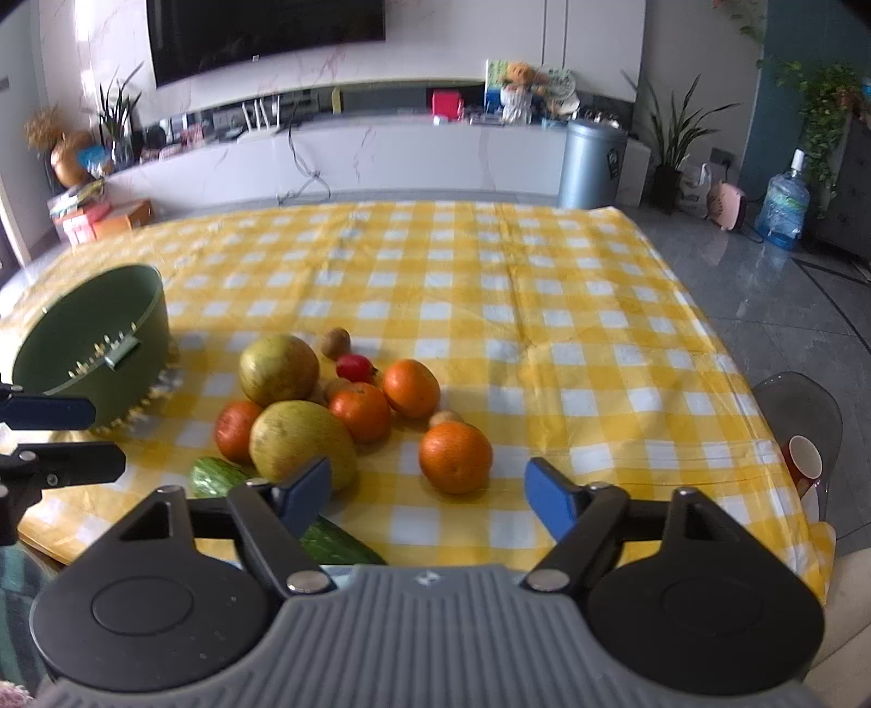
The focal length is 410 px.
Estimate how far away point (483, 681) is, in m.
0.04
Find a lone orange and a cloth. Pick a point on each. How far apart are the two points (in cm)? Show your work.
Lone orange: at (455, 457), depth ≈ 24.7 cm
Cloth: at (490, 284), depth ≈ 44.3 cm
Difference across the image ≈ 15.6 cm
Depth difference = 44.3 - 24.7 = 19.6 cm
Distance = √(difference across the image² + depth difference²) = √(15.6² + 19.6²) = 25.1 cm
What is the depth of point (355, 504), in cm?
26.1
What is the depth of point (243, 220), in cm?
59.6
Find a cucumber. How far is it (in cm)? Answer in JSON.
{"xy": [217, 475], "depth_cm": 23.5}
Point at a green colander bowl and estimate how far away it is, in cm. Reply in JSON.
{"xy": [142, 338], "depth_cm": 28.1}
